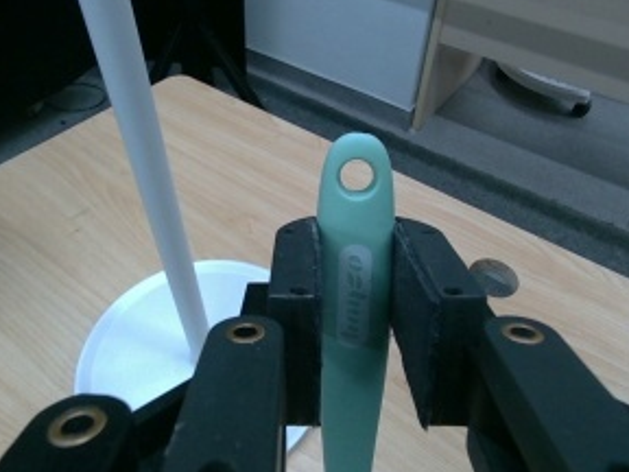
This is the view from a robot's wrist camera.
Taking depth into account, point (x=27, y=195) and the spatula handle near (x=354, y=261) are 55.0 cm apart.
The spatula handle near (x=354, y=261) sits 9.9 cm from the camera.
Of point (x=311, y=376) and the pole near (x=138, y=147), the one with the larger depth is the pole near (x=138, y=147).
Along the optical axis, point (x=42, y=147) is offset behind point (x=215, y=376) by 53.1 cm.
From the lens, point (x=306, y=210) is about 53.2 cm away.
